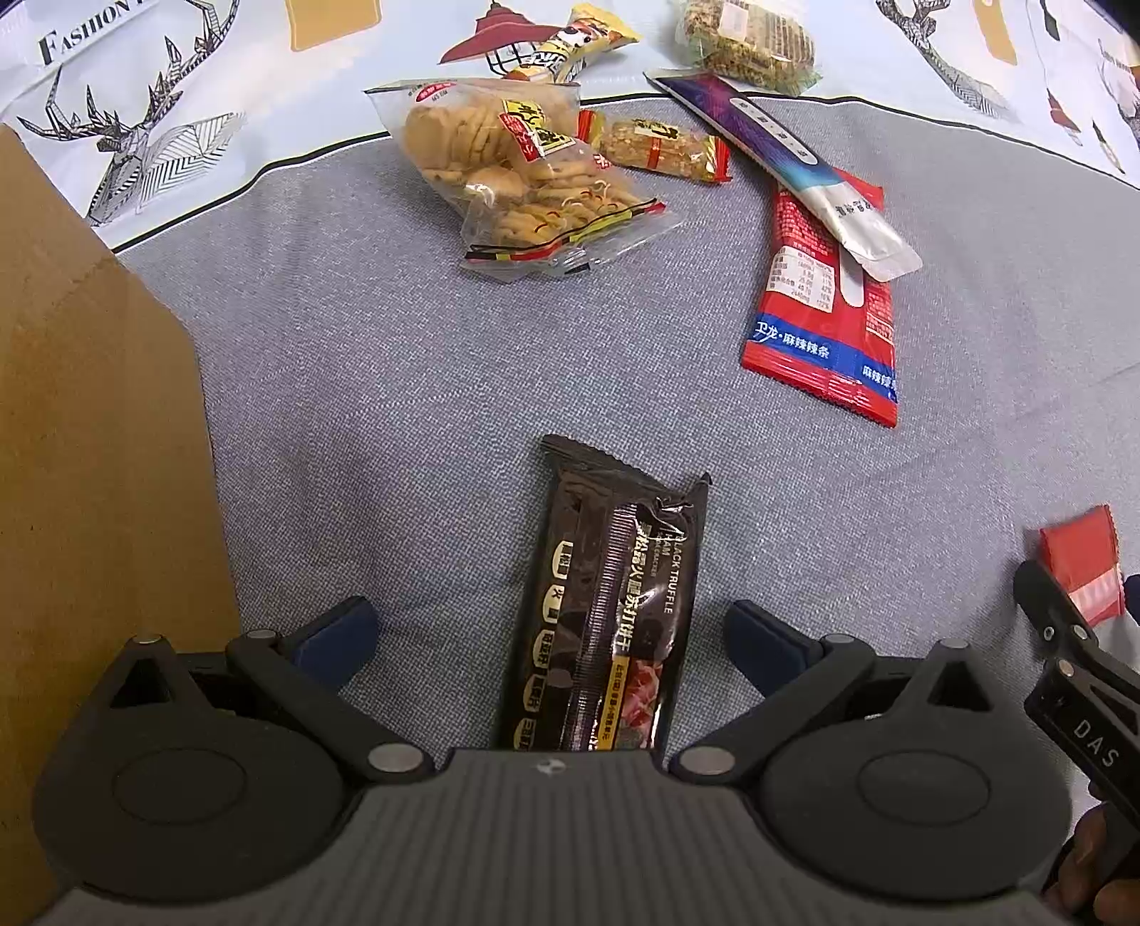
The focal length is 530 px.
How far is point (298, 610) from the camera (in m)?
0.136
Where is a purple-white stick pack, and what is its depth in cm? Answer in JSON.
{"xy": [797, 170], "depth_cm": 16.8}
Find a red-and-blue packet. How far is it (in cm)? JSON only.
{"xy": [826, 300], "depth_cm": 15.9}
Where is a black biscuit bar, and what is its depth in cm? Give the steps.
Position in the image: (606, 606)
Edges: (526, 591), (692, 618)
Size in pixels = √((692 − 526)² + (618 − 591)²) = 168 px
Physical size ≈ 4.2 cm
Depth = focal length × physical size ÷ size in pixels = 530 × 4.2 ÷ 168 = 13.2 cm
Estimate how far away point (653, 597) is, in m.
0.128
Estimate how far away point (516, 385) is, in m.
0.154
